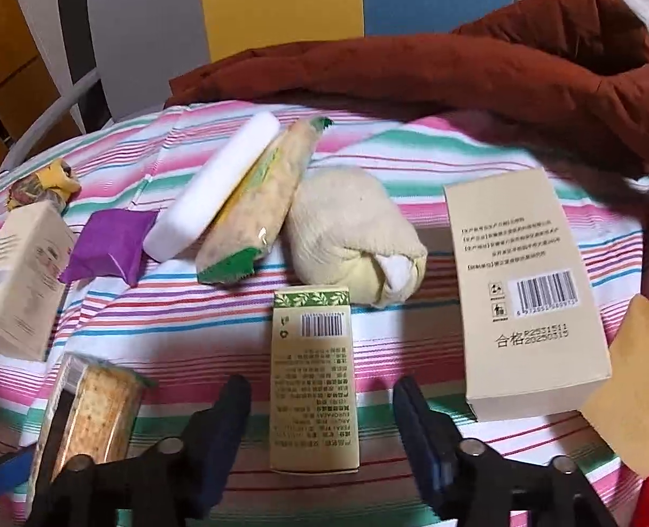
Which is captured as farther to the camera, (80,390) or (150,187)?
(150,187)

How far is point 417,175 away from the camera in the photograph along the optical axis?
0.21 meters

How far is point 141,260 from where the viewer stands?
17.0 centimetres

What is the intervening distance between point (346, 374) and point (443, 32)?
799 millimetres

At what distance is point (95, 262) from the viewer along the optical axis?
0.15 m

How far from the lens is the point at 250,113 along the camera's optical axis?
266mm

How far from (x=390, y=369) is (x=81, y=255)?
0.17 m

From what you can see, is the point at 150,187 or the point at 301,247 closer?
the point at 301,247

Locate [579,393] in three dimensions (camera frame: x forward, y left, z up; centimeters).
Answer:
(7.8, -8.5, -4.0)

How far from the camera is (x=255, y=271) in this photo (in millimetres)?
168

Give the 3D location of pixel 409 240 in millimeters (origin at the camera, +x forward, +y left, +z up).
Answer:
(131, -35, 10)

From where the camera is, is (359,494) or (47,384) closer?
(359,494)

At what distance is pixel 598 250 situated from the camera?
0.538 ft

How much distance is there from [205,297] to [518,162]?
0.24 metres

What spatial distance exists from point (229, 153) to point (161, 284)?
0.08 m

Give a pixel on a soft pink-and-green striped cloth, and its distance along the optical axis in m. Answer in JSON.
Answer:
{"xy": [321, 525], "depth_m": 0.097}

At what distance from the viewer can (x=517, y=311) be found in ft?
0.31

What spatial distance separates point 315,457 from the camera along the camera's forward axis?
0.311 feet

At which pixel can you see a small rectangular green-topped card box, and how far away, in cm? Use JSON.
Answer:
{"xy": [314, 376], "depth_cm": 10.7}
